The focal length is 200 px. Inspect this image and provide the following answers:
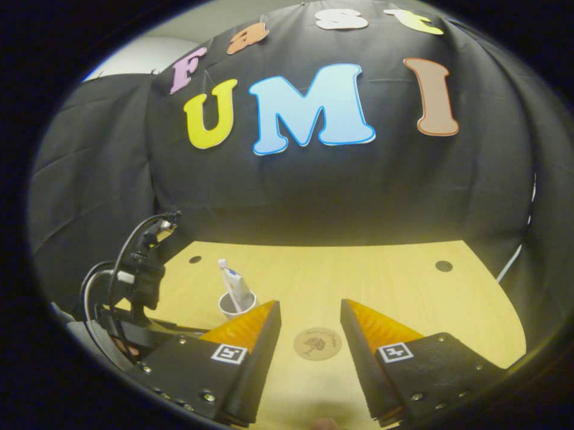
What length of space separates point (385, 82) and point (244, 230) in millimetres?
760

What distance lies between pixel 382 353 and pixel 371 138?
0.522 m

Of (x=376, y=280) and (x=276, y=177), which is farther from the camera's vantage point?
(x=276, y=177)

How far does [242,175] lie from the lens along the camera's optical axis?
25.73 inches

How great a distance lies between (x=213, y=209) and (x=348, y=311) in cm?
74.1

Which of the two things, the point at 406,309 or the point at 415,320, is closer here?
the point at 415,320

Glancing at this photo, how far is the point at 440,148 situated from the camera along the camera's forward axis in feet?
1.247

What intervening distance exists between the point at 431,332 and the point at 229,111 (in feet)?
3.070

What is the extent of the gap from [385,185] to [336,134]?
0.707ft

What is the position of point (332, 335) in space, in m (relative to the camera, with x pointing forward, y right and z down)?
(0.299, 0.079, 0.267)

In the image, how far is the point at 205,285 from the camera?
1.695 ft

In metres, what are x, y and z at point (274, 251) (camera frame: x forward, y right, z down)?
(0.669, -0.047, 0.145)

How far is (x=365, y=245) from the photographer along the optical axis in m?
0.588

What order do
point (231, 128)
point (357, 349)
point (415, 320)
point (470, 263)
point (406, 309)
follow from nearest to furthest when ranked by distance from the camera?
point (357, 349) → point (415, 320) → point (406, 309) → point (470, 263) → point (231, 128)

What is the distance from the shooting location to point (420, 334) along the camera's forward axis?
0.067 meters

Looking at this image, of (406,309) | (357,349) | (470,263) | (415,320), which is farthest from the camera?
(470,263)

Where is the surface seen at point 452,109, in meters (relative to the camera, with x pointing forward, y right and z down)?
(0.309, 0.457, -0.361)

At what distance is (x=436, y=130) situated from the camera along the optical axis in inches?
14.28

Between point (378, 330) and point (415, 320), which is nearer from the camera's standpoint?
point (378, 330)

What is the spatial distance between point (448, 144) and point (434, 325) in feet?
1.751

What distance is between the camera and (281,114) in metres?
0.510

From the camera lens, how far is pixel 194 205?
807 millimetres

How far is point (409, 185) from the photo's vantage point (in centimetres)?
45.9
